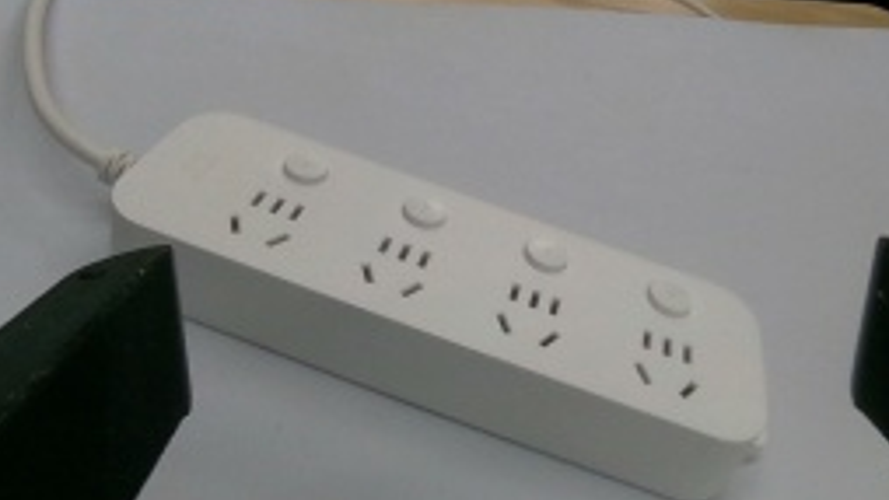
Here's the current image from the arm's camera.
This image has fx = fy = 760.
If we moved the power strip seen at <579, 347> instead of the camera, which way sideways would it need to go to be horizontally centred in the photo? Answer: Left
To be centred horizontally in the shot, must the round button seen at <670, 298> move to the right or to the left? Answer: Left
